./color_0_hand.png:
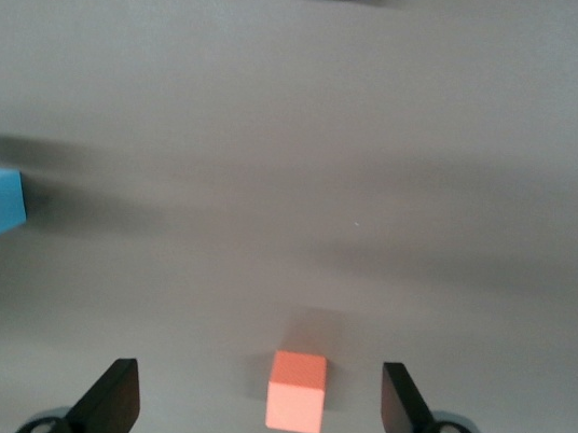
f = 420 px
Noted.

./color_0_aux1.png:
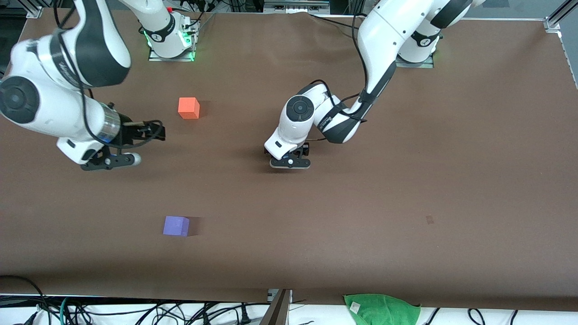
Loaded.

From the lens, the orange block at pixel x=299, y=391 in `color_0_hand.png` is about 45.6 centimeters away.
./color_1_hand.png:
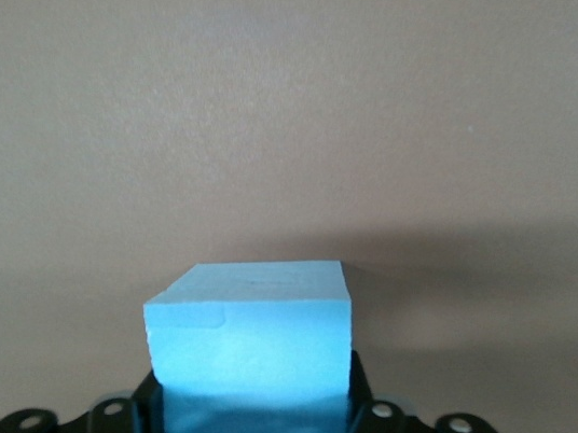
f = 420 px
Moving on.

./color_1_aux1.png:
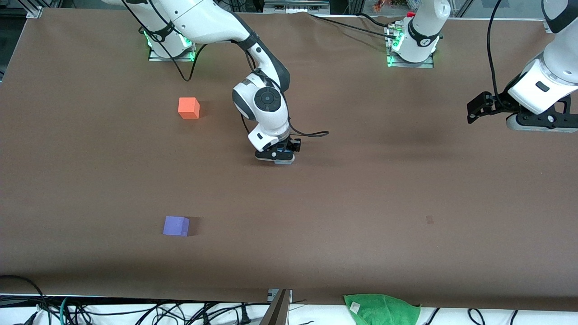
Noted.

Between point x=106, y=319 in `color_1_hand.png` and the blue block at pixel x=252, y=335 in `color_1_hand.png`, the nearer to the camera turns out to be the blue block at pixel x=252, y=335 in `color_1_hand.png`.
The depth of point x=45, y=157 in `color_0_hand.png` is 45.6 centimeters.
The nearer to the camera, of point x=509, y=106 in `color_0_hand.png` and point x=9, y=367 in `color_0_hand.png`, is point x=509, y=106 in `color_0_hand.png`.
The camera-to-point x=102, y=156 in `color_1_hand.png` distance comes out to 18.3 centimeters.
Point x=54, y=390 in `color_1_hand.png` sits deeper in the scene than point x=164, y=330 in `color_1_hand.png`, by 7.1 centimeters.
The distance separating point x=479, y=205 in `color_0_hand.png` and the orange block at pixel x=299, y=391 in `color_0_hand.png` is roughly 27.6 centimeters.
